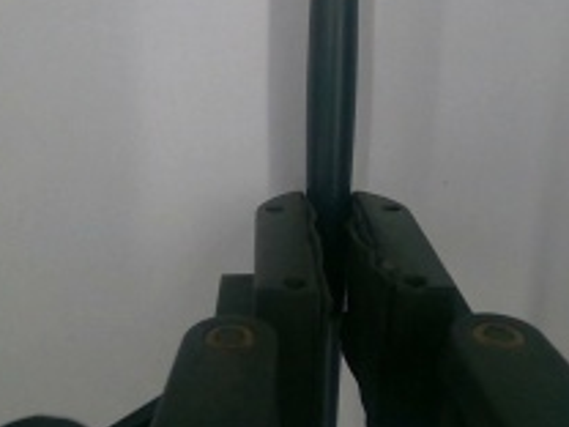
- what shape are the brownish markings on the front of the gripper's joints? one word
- rings
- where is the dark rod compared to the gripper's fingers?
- the dark rod is between the two gripper fingers.
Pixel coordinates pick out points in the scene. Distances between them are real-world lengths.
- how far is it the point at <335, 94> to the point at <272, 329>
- 3.6 cm
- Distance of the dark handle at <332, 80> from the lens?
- 8.5 cm
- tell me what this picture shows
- a black two-fingered gripper is closed around a dark, upright rod in front of a plain pale background.
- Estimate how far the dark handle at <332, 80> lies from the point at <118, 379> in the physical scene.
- 7.9 cm
